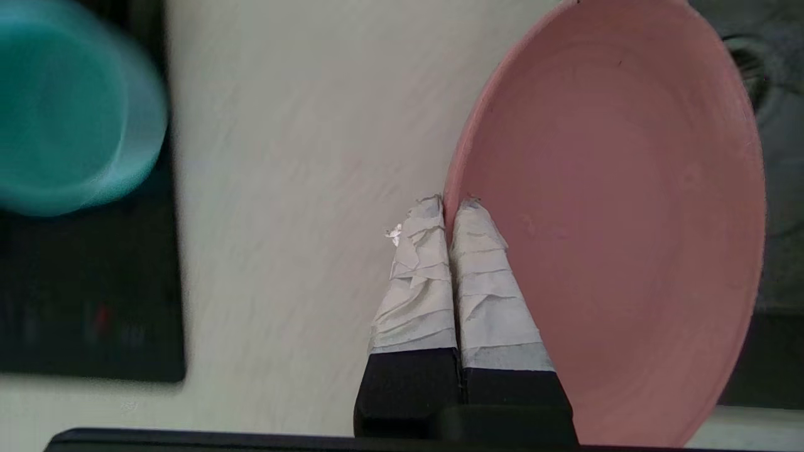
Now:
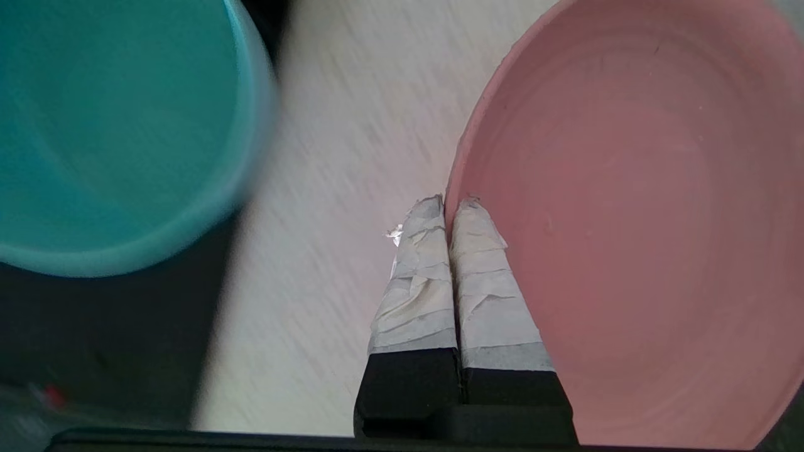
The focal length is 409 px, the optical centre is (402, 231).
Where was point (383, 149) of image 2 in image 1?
[237, 111]
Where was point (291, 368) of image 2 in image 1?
[223, 269]
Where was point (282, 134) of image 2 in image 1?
[174, 119]
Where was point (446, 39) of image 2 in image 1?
[253, 29]
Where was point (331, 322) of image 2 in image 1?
[239, 232]
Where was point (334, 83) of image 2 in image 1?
[195, 78]
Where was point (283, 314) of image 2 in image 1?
[208, 234]
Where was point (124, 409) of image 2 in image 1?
[132, 318]
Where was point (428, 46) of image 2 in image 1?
[244, 37]
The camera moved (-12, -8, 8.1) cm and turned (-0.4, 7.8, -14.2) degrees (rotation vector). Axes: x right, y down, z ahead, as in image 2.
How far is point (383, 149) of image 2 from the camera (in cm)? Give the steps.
In image 1: (237, 111)
Lens distortion: small
Without the rotation = (237, 111) rotated by (0.4, -7.8, 14.2) degrees = (206, 54)
Parallax in x = 206 - 383 = -177 px
Pixels from centre = 206 - 402 = -196 px
Depth = (focal length * move right - pixels from centre * move ahead) / parallax = (409 * (-12) - (-196) * 8.1) / (-177) = (-4908 - (-1587.6)) / (-177) = -3320.4 / (-177) = 18.8 cm
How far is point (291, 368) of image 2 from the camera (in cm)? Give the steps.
In image 1: (223, 269)
Lens distortion: small
Without the rotation = (223, 269) rotated by (0.4, -7.8, 14.2) degrees = (149, 213)
Parallax in y = 213 - 368 = -155 px
Pixels from centre = 213 - 231 = -18 px
Depth = (focal length * move down - pixels from centre * move ahead) / parallax = (409 * (-8) - (-18) * 8.1) / (-155) = (-3272 - (-145.8)) / (-155) = -3126.2 / (-155) = 20.2 cm
